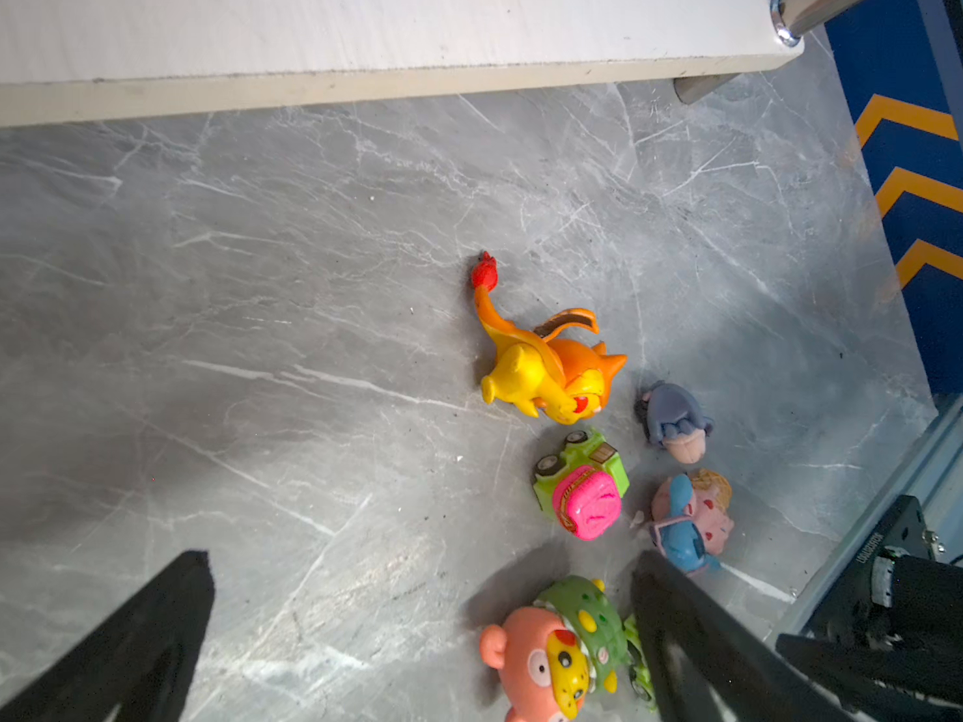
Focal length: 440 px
the orange dragon at [547, 370] fingertip range = 4.6 inches
